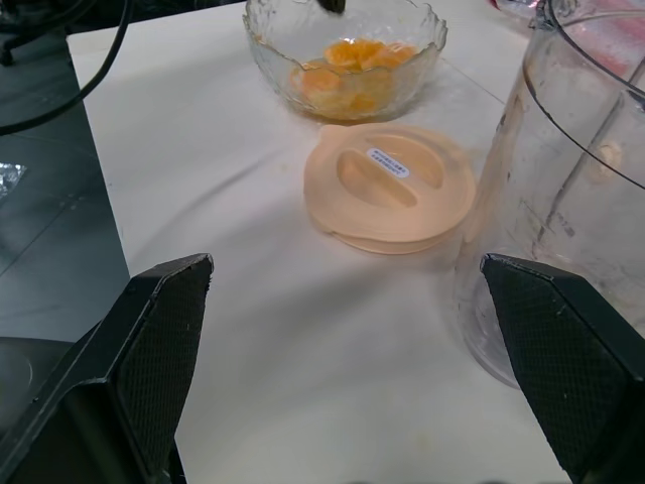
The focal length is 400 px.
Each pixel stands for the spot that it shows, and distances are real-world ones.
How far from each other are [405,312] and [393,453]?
83mm

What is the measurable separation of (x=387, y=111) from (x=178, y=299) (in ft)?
1.13

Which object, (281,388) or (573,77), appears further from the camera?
(281,388)

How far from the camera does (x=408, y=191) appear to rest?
0.943 ft

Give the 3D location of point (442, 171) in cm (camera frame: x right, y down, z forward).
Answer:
(9.8, -5.4, 30.6)

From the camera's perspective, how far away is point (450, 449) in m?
0.20

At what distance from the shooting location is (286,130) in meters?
0.37

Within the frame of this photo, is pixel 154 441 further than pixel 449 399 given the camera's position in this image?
No

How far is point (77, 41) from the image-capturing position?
0.46m

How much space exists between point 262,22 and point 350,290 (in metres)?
0.29

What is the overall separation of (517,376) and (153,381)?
0.07m

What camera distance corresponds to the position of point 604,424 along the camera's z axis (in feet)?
0.20

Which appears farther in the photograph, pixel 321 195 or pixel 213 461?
pixel 321 195

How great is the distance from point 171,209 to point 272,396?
16.6cm

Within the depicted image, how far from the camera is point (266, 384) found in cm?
22.3

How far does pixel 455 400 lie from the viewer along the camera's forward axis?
217mm

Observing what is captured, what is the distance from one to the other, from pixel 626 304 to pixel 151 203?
29.8 cm

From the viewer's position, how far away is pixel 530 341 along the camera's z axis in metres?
0.08

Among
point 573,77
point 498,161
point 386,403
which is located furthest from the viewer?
point 386,403

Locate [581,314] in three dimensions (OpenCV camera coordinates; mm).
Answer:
(45, 12, 67)

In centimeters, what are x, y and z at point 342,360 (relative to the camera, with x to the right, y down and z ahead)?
(1.5, 7.0, 23.2)

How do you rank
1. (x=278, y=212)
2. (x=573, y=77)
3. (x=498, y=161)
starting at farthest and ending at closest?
(x=278, y=212) > (x=498, y=161) > (x=573, y=77)

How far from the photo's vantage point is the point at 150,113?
0.38 meters
